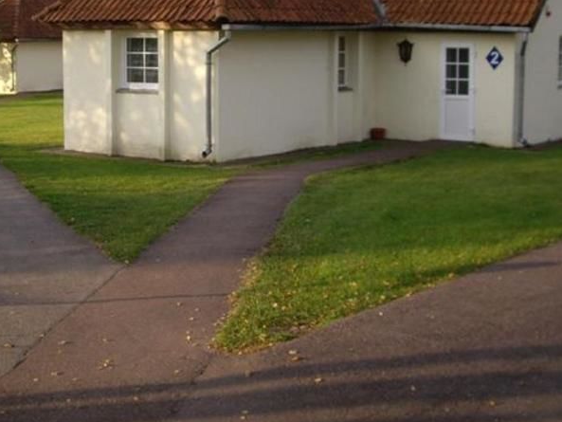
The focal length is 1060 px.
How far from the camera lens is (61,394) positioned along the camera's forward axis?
7220 millimetres

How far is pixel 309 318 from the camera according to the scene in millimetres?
8897

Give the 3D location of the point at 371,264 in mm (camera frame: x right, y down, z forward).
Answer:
(905, 532, 10762)

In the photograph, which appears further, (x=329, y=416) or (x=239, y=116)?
(x=239, y=116)

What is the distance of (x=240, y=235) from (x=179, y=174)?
559 cm

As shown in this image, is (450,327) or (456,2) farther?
(456,2)

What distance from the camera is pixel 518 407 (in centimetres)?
701

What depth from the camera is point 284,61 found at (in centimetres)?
2024

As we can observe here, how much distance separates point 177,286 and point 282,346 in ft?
7.09

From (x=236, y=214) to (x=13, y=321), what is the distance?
517 centimetres

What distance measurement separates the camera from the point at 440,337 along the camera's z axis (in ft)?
27.5

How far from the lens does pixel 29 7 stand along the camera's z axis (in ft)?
146

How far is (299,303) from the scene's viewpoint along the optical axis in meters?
9.31

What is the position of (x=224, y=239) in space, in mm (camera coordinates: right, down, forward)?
(-655, 327, 12178)

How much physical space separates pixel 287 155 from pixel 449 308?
1133 centimetres

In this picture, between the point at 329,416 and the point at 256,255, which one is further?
the point at 256,255

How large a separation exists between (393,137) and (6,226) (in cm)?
1226

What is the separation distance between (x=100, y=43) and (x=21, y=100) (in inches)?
778

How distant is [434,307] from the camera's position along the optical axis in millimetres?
9195

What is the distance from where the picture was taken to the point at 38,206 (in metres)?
14.5

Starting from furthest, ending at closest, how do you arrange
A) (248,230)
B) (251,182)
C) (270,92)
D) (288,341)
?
(270,92), (251,182), (248,230), (288,341)

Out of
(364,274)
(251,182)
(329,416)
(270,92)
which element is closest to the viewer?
(329,416)

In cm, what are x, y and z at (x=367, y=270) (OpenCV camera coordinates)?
(84, 58, 1048)
